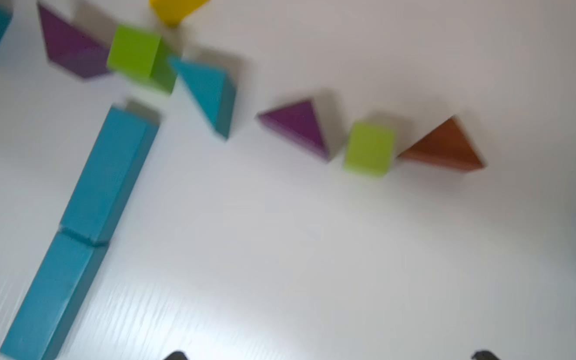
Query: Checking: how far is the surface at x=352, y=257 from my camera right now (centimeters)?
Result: Maybe 22.5 centimeters.
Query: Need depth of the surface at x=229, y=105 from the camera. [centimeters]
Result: I'd estimate 23.3 centimeters.
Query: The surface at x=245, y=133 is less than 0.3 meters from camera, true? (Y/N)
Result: Y.
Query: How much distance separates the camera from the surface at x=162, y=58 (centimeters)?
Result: I'd estimate 23.0 centimeters.
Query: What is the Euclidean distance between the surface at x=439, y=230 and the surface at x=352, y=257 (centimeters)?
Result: That's roughly 7.4 centimeters.
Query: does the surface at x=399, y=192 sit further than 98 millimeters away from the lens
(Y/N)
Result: Y.
